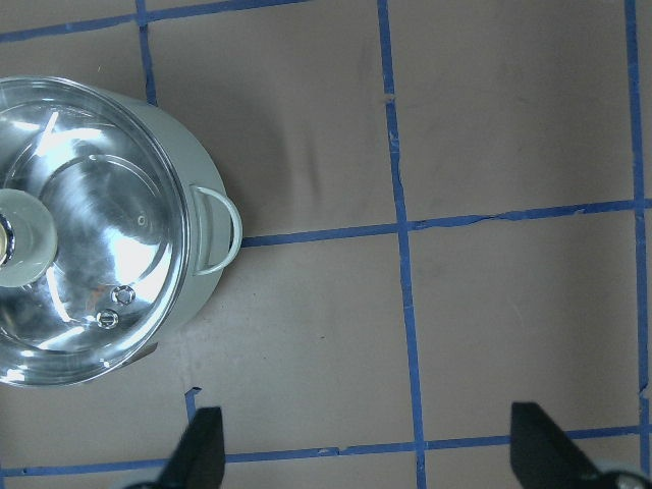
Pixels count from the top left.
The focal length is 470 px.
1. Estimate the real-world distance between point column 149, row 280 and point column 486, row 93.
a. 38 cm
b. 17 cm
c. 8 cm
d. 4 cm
a. 38 cm
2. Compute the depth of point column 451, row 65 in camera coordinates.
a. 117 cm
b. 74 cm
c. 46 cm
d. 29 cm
c. 46 cm
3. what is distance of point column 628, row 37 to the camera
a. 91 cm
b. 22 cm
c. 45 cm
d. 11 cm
c. 45 cm
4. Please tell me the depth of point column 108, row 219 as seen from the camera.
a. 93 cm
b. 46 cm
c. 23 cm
b. 46 cm
